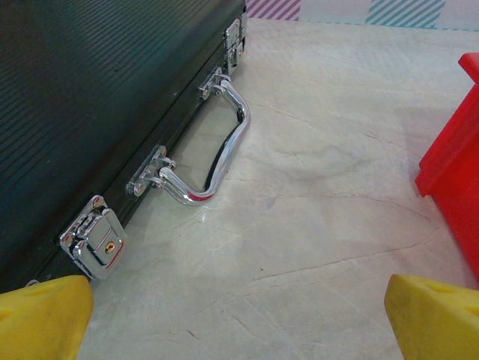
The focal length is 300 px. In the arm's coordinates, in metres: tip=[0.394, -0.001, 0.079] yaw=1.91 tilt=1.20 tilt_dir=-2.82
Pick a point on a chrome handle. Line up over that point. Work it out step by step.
Chrome handle: at (230, 148)
Spot straight below the gripper: (233, 343)
Gap right in the image ≈ -0.002 m
Gap up in the image ≈ 0.121 m
Image right, in the arm's axes = (cos(yaw), sin(yaw)) = (cos(1.91), sin(1.91)) = (-0.333, 0.943)
Image up, in the arm's axes = (-sin(yaw), cos(yaw)) = (-0.943, -0.333)
Move = gap right × image right + gap up × image up = -0.002 × (-0.333, 0.943) + 0.121 × (-0.943, -0.333) = (-0.113, -0.042) m
Target = tip + move = (0.394, -0.001) + (-0.113, -0.042) = (0.281, -0.043) m
Length of the move = √((-0.113)² + (-0.042)²) = 0.121 m
Lined up to begin with (within 0.02 m)? 0.121 ≥ 0.02, so no
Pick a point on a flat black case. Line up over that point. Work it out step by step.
Flat black case: at (90, 97)
Spot straight below the gripper: (233, 343)
Gap right in the image ≈ -0.075 m
Gap up in the image ≈ 0.099 m
Image right, in the arm's axes = (cos(yaw), sin(yaw)) = (cos(1.91), sin(1.91)) = (-0.333, 0.943)
Image up, in the arm's axes = (-sin(yaw), cos(yaw)) = (-0.943, -0.333)
Move = gap right × image right + gap up × image up = -0.075 × (-0.333, 0.943) + 0.099 × (-0.943, -0.333) = (-0.068, -0.104) m
Target = tip + move = (0.394, -0.001) + (-0.068, -0.104) = (0.326, -0.105) m
Length of the move = √((-0.068)² + (-0.104)²) = 0.124 m
Lined up to begin with (within 0.02 m)? 0.124 ≥ 0.02, so no
